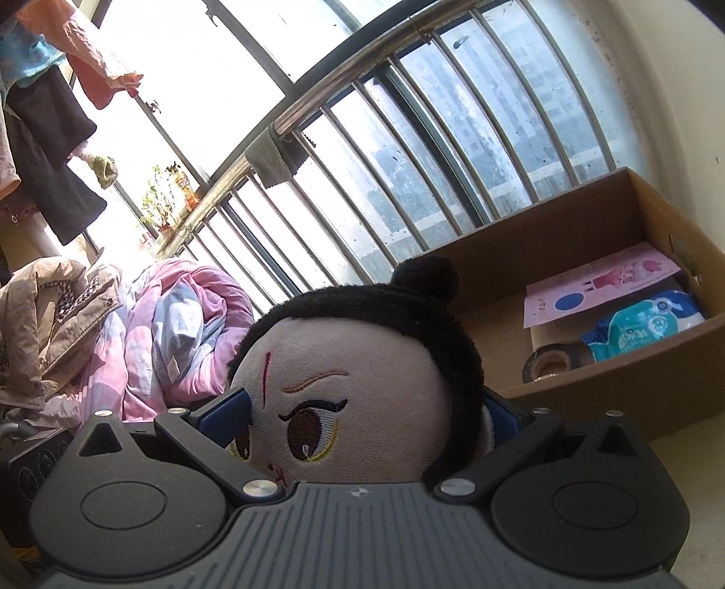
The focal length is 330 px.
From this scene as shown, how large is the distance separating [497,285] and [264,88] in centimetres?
91.9

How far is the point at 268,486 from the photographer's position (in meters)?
0.059

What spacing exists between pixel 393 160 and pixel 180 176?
2.815ft

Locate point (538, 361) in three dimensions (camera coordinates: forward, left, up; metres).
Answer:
(0.284, -0.167, -0.050)

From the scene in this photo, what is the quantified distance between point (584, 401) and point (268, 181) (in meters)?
0.987

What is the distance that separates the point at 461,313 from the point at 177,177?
121.0 cm

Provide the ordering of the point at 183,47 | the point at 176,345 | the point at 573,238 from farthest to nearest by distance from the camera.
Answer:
the point at 183,47
the point at 176,345
the point at 573,238

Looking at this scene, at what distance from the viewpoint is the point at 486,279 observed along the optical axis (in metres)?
0.445

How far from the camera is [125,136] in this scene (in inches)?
43.10

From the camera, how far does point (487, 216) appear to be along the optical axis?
2.802 ft

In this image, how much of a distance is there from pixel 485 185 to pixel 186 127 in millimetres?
1079

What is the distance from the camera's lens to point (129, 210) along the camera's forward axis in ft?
4.358

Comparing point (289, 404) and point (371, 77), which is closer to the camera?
point (289, 404)

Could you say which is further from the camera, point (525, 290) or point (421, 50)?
point (421, 50)

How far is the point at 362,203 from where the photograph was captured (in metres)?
0.958

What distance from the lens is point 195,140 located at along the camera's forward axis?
106.4 centimetres

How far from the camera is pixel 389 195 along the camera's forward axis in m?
0.895

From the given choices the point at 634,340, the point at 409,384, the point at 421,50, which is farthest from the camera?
the point at 421,50

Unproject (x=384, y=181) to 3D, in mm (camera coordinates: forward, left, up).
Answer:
(884, -65, 348)

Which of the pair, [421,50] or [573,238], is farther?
[421,50]

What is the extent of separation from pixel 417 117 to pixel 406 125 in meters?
0.039

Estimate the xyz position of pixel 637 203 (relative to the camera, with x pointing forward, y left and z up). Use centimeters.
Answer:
(30.1, -34.4, 13.0)

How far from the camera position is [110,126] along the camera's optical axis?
1081mm
